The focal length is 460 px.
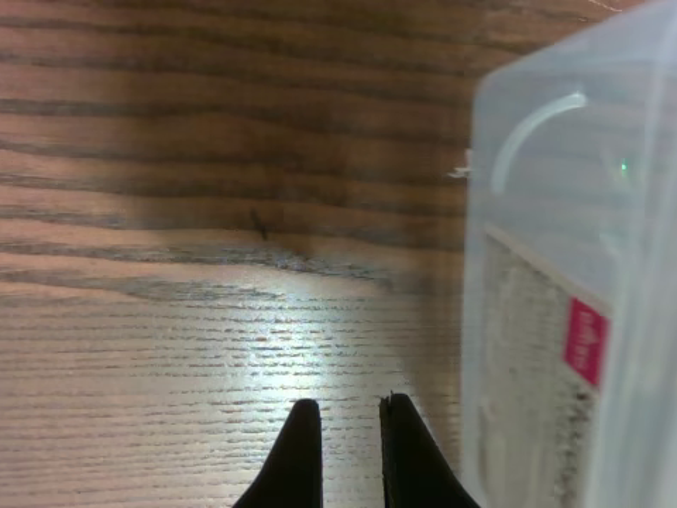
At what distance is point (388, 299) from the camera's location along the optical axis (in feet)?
0.500

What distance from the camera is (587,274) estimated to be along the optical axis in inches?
6.06

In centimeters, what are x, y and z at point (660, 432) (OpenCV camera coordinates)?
(13.2, 7.3, 17.5)

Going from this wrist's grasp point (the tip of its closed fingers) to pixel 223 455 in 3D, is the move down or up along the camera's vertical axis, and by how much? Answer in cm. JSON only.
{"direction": "down", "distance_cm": 3.6}

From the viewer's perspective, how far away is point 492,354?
16.1cm

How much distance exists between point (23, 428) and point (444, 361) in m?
0.139

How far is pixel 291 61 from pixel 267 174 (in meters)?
0.033

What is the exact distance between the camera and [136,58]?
127 mm

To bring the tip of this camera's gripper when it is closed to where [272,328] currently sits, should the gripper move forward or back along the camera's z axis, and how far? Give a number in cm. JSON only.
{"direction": "forward", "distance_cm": 5.7}

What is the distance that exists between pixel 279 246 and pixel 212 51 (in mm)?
58

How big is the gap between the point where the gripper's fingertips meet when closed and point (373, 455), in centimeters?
8.4

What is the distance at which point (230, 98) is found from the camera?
13.2 cm

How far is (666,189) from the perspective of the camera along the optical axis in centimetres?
14.7

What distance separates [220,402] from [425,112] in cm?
11.6

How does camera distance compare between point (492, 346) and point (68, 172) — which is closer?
point (68, 172)

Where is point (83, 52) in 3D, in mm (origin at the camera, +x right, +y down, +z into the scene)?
(-67, -53, 126)

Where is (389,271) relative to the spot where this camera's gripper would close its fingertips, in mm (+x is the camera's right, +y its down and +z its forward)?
(10, -28, 55)

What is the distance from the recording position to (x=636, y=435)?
17.5 centimetres

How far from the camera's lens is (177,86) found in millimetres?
130

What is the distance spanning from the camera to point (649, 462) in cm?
17.9

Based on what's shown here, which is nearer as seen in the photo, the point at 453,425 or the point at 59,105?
the point at 59,105

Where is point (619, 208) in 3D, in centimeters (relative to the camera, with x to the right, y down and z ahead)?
(9.6, -1.6, 14.8)

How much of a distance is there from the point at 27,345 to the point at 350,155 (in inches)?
4.48

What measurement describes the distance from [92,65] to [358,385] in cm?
12.5
